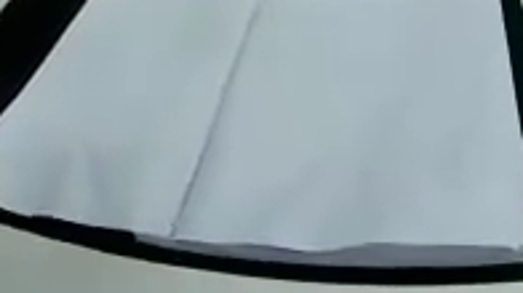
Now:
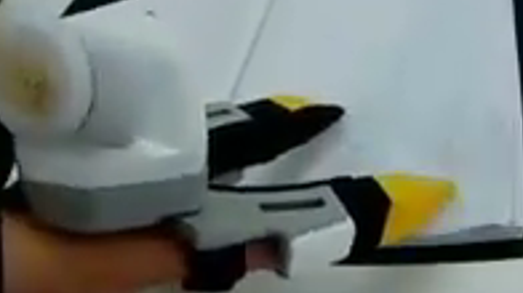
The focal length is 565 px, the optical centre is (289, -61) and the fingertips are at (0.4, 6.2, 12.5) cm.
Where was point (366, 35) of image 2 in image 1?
[360, 54]
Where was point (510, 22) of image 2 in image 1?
[504, 54]
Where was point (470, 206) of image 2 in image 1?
[474, 229]
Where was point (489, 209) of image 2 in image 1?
[493, 232]
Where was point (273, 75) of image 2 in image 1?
[262, 86]
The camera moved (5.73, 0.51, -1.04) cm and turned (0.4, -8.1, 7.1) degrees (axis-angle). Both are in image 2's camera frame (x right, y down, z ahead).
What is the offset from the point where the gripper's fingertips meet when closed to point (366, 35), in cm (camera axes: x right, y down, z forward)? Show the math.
Match in image 1: (360, 54)
Lens distortion: small
With the camera's turn undone = (360, 54) rotated by (-0.4, 8.1, -7.1) degrees = (458, 47)
Disparity in x = 458 - 366 = 92 px
Pixels from centre = 458 - 289 = 169 px
Depth = (focal length · move right - pixels from centre · move ahead) / disparity = (565 · 5.73 - 169 · (-1.04)) / 92 = (3237.45 - (-175.76)) / 92 = 3413.21 / 92 = 37.1 cm
Right of the camera ≈ 5.2 cm
Down from the camera ≈ 6.5 cm
Offset = (right, down, depth) - fingertips = (5.2, 6.5, 37.1) - (0.4, 6.2, 12.5) = (4.8, 0.3, 24.6) cm
Between the fingers? no
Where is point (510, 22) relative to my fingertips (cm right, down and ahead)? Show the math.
Match in image 1: (504, 54)
Lens distortion: large, but it has little effect on this depth
With the camera's turn undone = (504, 54) rotated by (-0.4, 8.1, -7.1) degrees = (616, 32)
Disparity in x = 616 - 510 = 106 px
Pixels from centre = 616 - 289 = 327 px
Depth = (focal length · move right - pixels from centre · move ahead) / disparity = (565 · 5.73 - 327 · (-1.04)) / 106 = (3237.45 - (-340.08)) / 106 = 3577.53 / 106 = 33.8 cm
Right of the camera ≈ 14.1 cm
Down from the camera ≈ 5.3 cm
Offset = (right, down, depth) - fingertips = (14.1, 5.3, 33.8) - (0.4, 6.2, 12.5) = (13.7, -0.9, 21.3) cm
Between the fingers? no
